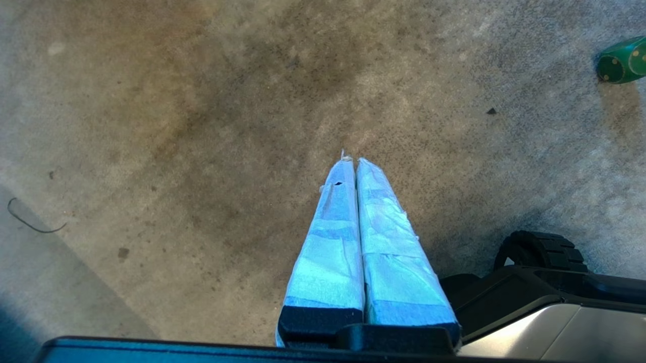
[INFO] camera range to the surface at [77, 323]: 611 mm
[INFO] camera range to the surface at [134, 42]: 491 mm
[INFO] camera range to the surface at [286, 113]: 512 mm
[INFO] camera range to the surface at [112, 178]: 542 mm
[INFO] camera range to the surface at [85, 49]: 495 mm
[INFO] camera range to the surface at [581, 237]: 553 mm
